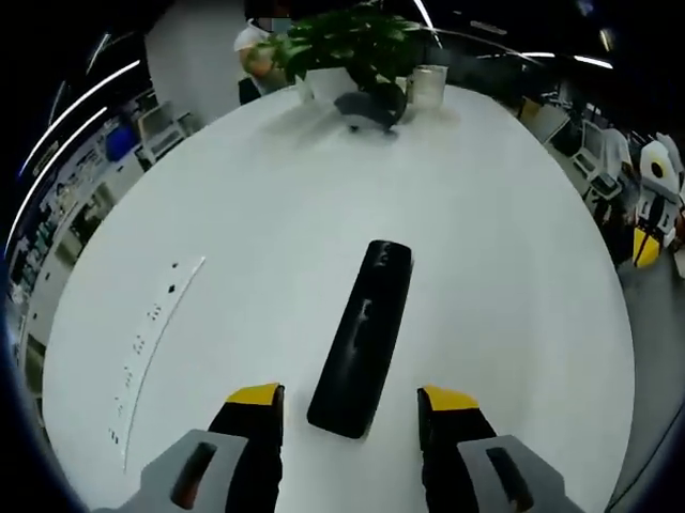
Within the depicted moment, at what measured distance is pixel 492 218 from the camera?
222 mm

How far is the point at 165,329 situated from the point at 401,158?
36.3cm

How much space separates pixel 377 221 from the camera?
0.725 ft

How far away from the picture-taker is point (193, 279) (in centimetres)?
19.4

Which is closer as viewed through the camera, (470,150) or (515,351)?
(515,351)

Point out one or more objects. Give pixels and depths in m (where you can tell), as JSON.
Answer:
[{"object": "long black remote control", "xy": [364, 337], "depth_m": 0.147}, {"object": "potted green plant", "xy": [348, 43]}, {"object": "white table", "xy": [503, 246], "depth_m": 0.200}, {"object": "pale cup", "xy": [428, 83]}]

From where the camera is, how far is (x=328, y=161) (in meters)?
0.291

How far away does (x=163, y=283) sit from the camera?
19.2cm

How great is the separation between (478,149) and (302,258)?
0.371 meters

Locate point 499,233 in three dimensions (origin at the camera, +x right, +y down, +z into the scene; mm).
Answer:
(160, -43, 210)

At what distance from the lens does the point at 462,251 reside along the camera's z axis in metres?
0.198

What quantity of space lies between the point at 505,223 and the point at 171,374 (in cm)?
38.1

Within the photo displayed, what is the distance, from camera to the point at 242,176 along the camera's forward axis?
0.950 ft

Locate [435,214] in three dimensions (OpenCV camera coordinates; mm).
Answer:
(87, -62, 225)

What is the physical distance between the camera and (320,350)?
6.12 inches

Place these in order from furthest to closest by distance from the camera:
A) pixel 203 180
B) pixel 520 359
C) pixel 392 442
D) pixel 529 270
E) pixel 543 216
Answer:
pixel 203 180 → pixel 543 216 → pixel 529 270 → pixel 520 359 → pixel 392 442

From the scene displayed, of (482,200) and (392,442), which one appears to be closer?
(392,442)

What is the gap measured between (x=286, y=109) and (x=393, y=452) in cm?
71.7
